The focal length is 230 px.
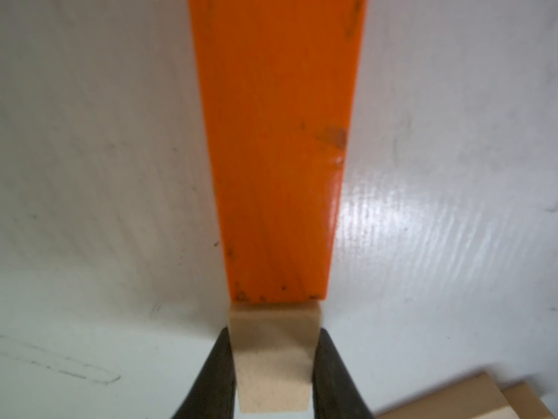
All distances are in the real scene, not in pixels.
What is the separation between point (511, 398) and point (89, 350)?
204mm

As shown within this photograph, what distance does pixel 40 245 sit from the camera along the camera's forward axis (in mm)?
71

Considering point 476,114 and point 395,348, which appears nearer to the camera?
point 476,114

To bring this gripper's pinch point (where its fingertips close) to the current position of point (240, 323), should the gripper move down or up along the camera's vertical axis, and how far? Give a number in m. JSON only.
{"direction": "up", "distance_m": 0.018}

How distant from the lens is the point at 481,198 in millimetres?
70

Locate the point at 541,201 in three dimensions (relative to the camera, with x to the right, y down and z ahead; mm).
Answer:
(78, -2, 71)

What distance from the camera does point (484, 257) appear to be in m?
0.081

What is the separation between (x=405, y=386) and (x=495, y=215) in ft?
0.315

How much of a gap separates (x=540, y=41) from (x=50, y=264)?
0.468 ft

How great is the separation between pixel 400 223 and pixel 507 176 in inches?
1.19

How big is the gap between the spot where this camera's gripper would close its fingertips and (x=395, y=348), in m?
0.055

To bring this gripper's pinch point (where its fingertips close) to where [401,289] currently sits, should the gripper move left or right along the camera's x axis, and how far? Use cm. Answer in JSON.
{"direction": "right", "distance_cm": 4.7}

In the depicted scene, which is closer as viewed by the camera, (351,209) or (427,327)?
(351,209)

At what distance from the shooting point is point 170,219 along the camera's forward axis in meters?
0.069

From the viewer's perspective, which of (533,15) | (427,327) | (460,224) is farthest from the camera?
(427,327)

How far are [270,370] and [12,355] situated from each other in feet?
0.359

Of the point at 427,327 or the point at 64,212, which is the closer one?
the point at 64,212

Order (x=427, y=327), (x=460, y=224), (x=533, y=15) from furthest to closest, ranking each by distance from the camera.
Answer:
(x=427, y=327) → (x=460, y=224) → (x=533, y=15)

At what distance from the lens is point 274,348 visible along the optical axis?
7.7 centimetres

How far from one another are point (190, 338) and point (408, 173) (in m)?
0.098

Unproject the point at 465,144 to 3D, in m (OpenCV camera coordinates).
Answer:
(0.049, -0.016, 0.062)

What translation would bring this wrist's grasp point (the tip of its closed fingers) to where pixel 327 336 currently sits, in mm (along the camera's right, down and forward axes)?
(20, -6, -9)

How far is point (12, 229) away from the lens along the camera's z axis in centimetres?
6.7

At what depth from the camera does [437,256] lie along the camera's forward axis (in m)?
0.080

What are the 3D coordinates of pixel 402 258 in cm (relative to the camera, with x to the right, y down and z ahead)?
(4.2, 1.6, 8.0)

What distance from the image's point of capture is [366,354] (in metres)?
0.106

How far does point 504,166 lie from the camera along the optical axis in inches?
2.57
